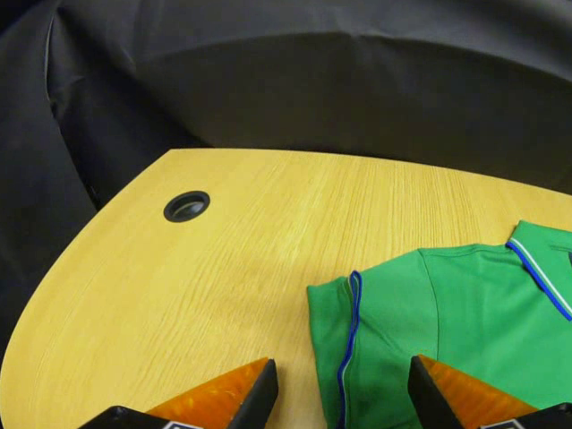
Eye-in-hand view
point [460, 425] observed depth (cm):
5.6
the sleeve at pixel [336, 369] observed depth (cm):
14.0
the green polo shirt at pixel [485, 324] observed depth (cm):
14.3
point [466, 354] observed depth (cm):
13.0
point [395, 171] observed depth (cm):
30.9
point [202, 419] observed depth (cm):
7.6
